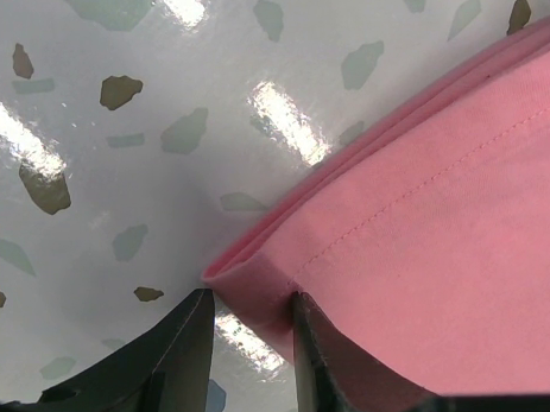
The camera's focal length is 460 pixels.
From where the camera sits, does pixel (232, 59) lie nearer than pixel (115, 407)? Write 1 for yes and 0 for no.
0
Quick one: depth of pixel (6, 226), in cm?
13.4cm
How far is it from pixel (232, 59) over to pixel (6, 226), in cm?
8.2cm
